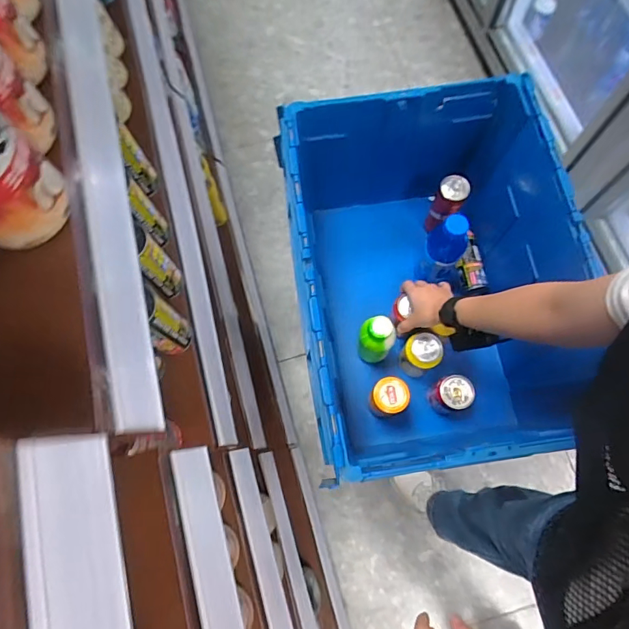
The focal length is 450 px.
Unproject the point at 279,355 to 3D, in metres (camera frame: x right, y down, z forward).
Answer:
(-0.102, 0.119, 1.319)

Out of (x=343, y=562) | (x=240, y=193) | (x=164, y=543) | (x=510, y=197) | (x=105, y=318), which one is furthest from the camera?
(x=240, y=193)

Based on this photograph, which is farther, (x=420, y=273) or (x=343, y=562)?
(x=343, y=562)

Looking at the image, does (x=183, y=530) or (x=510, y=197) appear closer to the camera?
(x=183, y=530)

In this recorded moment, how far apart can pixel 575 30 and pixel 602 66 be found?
5.82 inches

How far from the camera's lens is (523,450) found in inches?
22.68

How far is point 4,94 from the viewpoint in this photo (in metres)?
0.300

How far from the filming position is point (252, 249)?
4.602 feet

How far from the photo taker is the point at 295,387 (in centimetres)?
129.3

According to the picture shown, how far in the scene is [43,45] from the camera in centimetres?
37.4

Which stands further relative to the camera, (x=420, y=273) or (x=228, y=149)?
(x=228, y=149)

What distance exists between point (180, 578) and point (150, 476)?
0.278 ft

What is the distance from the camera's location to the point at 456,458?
0.575 metres

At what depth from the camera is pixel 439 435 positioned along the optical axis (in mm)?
833

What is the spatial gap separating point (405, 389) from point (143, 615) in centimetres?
49.5

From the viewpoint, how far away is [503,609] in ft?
3.730

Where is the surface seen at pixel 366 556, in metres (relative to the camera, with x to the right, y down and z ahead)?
(0.137, 0.631, 1.175)

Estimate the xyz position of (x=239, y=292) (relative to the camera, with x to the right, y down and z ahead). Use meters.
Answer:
(-0.219, -0.066, 1.322)

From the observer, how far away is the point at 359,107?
2.399 ft

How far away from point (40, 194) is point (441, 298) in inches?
23.44

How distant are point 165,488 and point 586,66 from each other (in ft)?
5.409

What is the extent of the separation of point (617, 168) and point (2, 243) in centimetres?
124.3

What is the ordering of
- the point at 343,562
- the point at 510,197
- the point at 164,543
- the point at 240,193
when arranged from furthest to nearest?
the point at 240,193 > the point at 343,562 > the point at 510,197 > the point at 164,543
